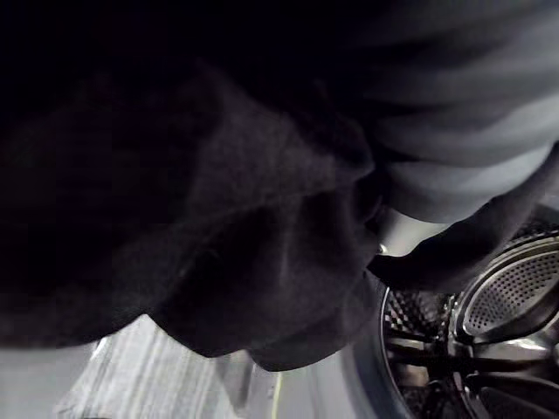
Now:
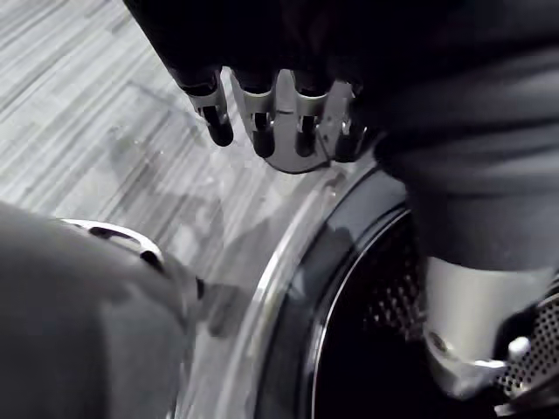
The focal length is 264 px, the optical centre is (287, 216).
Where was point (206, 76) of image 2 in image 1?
on the gripper
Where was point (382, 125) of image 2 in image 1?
on the gripper
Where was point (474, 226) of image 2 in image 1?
on the gripper
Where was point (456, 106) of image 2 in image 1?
on the gripper
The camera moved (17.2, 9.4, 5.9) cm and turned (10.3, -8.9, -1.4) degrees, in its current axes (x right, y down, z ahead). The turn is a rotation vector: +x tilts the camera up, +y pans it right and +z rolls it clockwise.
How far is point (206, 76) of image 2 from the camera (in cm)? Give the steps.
In image 1: it moves with the camera, so can't triangulate
Depth ≈ 8.0 cm
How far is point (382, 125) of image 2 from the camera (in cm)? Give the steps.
In image 1: it moves with the camera, so can't triangulate
Depth ≈ 5.6 cm
